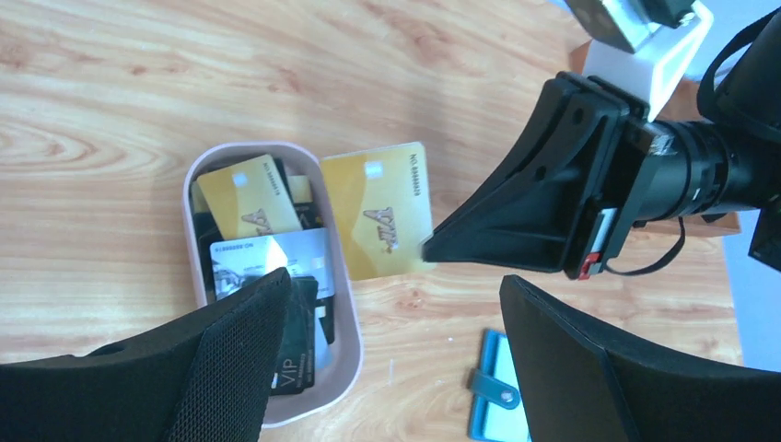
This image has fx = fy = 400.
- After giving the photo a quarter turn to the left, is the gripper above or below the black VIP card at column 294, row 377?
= above
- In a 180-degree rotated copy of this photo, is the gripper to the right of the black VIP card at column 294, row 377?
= no
